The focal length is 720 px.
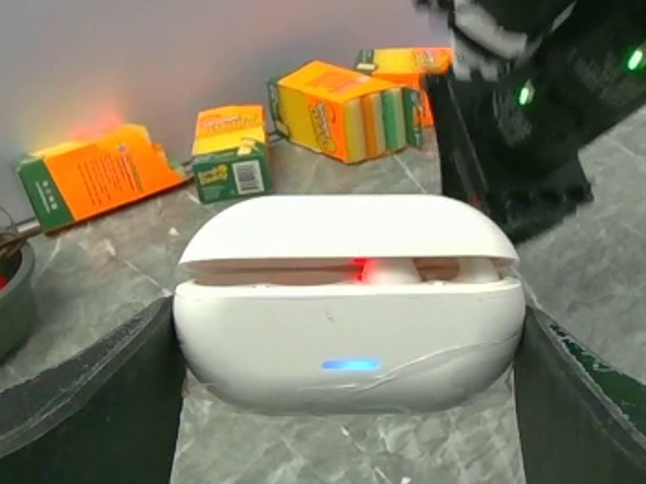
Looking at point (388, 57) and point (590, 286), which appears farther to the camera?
point (388, 57)

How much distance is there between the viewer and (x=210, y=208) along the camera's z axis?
28.53 inches

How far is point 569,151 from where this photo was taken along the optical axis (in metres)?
0.35

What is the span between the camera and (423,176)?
731 millimetres

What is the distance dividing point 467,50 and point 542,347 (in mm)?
304

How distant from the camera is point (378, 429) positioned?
1.567ft

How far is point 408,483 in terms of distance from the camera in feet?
1.45

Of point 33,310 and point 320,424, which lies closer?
point 320,424

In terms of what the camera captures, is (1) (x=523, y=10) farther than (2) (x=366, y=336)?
Yes

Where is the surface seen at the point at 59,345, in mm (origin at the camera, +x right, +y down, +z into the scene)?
(-207, 82, 587)

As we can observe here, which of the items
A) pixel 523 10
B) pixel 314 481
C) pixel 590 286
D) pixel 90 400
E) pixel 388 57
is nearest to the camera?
pixel 90 400

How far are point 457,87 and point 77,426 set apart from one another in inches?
12.54

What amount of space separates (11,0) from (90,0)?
2.71 inches

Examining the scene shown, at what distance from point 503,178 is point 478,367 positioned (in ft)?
0.83

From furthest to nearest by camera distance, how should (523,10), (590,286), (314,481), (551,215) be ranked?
(590,286)
(314,481)
(551,215)
(523,10)

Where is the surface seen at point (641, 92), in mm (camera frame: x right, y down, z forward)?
(139, -65, 302)

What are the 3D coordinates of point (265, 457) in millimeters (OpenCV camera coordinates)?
(-37, 140, 472)

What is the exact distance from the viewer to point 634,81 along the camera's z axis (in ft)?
0.98

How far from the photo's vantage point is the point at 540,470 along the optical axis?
11.7 centimetres

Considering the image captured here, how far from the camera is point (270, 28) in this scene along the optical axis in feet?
2.64

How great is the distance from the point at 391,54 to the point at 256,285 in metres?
0.74

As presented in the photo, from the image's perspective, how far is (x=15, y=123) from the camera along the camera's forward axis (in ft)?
2.40

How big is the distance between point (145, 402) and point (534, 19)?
0.817 ft
